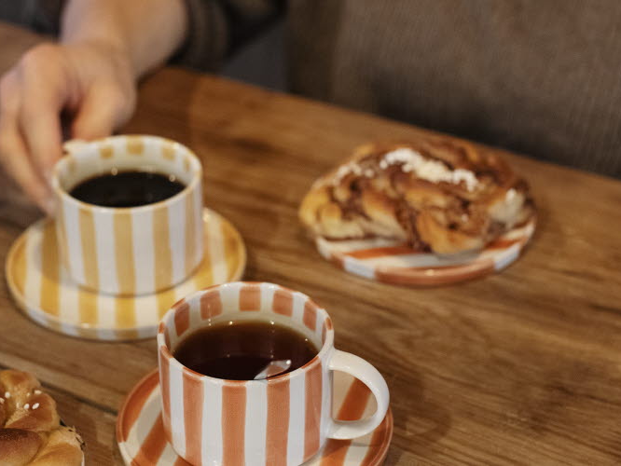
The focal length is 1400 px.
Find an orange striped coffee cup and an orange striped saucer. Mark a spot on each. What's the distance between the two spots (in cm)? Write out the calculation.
Orange striped coffee cup: pixel (130, 229), depth ≈ 81.0 cm
Orange striped saucer: pixel (109, 309), depth ≈ 83.3 cm
Difference in the image plane ≈ 5.0 cm
Depth difference = 83.3 - 81.0 = 2.3 cm
Straight-line distance = √(difference in the image plane² + depth difference²) = √(5.0² + 2.3²) = 5.5 cm
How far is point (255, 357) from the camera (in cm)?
72.8
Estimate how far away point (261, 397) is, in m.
0.684
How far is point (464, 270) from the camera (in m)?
0.858
